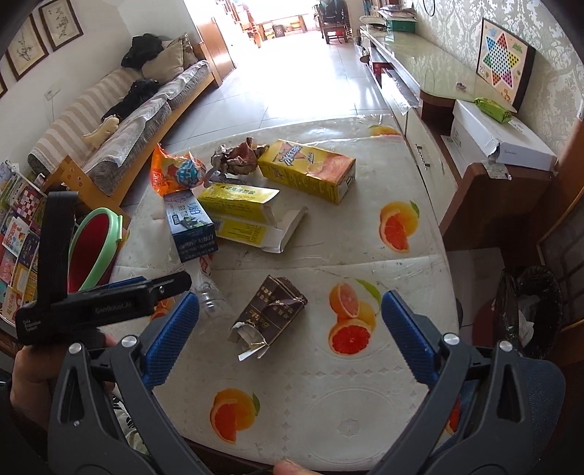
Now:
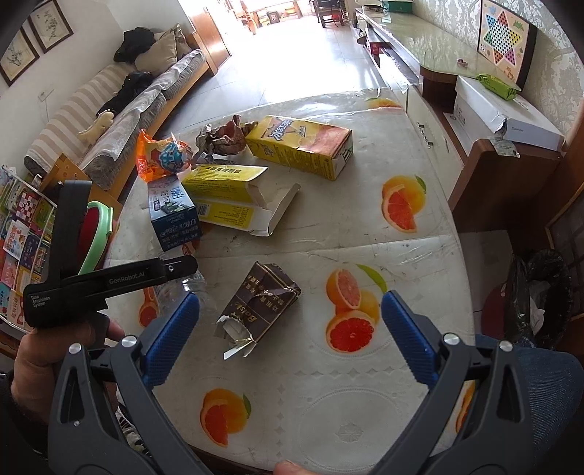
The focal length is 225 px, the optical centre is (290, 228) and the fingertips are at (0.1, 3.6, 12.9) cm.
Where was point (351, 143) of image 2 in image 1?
[354, 170]
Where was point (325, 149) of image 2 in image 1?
[331, 176]
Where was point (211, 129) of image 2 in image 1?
[225, 150]
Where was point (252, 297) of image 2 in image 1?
[266, 306]
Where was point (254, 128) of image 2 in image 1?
[266, 151]
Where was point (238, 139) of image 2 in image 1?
[251, 161]
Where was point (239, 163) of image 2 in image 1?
[251, 184]
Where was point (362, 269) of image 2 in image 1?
[361, 283]
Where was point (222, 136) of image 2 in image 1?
[235, 157]
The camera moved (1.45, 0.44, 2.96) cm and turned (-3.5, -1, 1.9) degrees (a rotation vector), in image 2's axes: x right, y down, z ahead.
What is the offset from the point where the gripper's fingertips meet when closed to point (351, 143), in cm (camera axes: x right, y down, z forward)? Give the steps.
Same point in image 1: (354, 170)
Lens distortion: too large to triangulate
Estimated depth ≈ 25.4 cm
Right of the camera ≈ 7.5 cm
Down from the camera ≈ -10.5 cm
From the fingertips = (right, down, depth) - fingertips = (7.5, -10.5, 25.4) - (0.1, 3.6, 12.9) = (7.4, -14.1, 12.5) cm
Would the fingertips close on that exact spot? no
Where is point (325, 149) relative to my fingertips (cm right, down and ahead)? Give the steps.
Same point in image 1: (331, 176)
Lens distortion: too large to triangulate
Estimated depth ≈ 23.0 cm
Right of the camera ≈ 3.7 cm
Down from the camera ≈ -8.5 cm
From the fingertips = (right, down, depth) - fingertips = (3.7, -8.5, 23.0) - (0.1, 3.6, 12.9) = (3.6, -12.1, 10.1) cm
Would the fingertips close on that exact spot? no
